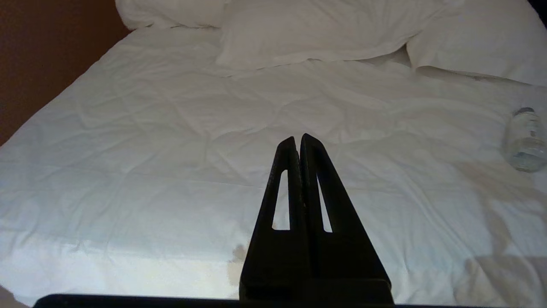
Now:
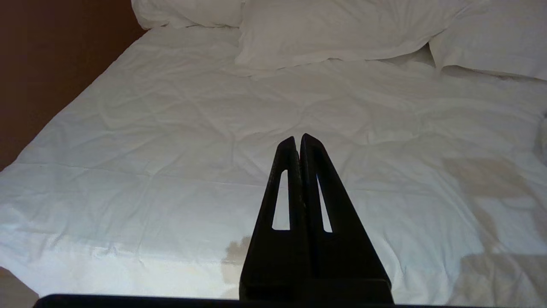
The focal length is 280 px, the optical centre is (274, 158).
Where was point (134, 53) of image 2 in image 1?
[117, 53]
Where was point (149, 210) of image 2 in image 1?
[120, 208]
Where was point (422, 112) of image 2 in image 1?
[396, 111]
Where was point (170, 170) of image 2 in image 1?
[143, 168]
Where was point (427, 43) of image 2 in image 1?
[405, 44]
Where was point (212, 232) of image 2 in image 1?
[180, 229]
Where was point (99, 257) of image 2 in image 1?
[69, 254]
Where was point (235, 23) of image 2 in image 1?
[219, 24]
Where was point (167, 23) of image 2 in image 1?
[152, 23]
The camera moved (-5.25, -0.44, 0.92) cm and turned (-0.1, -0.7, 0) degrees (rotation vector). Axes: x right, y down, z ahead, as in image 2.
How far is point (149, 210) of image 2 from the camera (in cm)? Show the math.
Match in image 1: (120, 208)
Lens distortion: small
With the camera's turn undone = (120, 208) rotated by (0.1, 0.7, 0) degrees = (124, 207)
Shift in x = 124 − 149 = -25 px
Pixels from centre = 124 − 274 = -150 px
Depth = (focal length × move right − pixels from centre × move ahead) ÷ shift = (280 × (-5.25) − (-150) × 0.92) ÷ (-25) = (-1470 − (-138)) ÷ (-25) = -1332 ÷ (-25) = 53.3 cm
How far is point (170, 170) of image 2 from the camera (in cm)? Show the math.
Match in image 1: (143, 168)
Lens distortion: small
With the camera's turn undone = (143, 168) rotated by (0.1, 0.7, 0) degrees = (147, 167)
Shift in x = 147 − 170 = -23 px
Pixels from centre = 147 − 274 = -127 px
Depth = (focal length × move right − pixels from centre × move ahead) ÷ shift = (280 × (-5.25) − (-127) × 0.92) ÷ (-23) = (-1470 − (-116.84)) ÷ (-23) = -1353.16 ÷ (-23) = 58.8 cm
